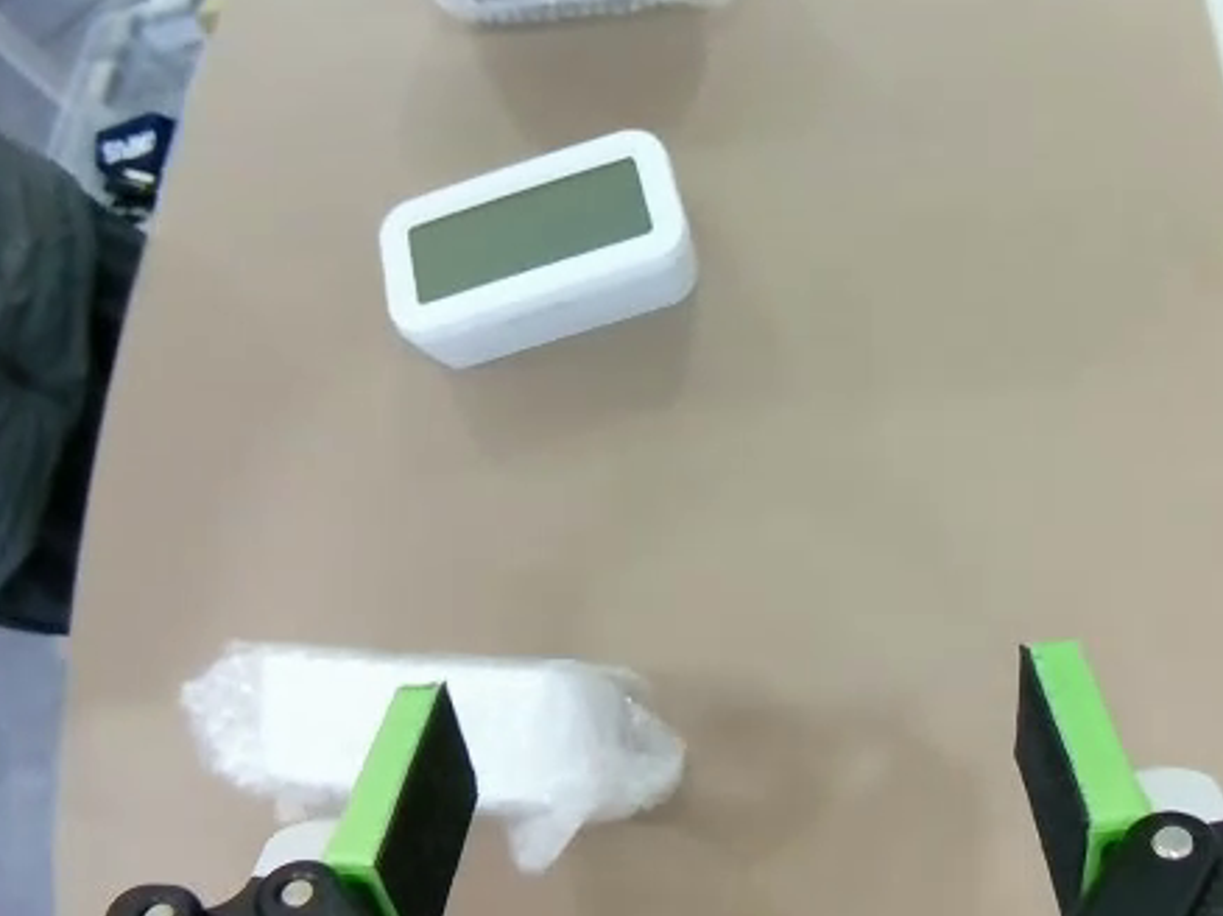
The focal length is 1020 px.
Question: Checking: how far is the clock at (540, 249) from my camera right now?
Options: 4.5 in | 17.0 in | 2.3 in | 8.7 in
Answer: 17.0 in

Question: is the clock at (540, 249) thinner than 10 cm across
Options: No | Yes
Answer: Yes

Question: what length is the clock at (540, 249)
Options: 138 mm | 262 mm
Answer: 138 mm

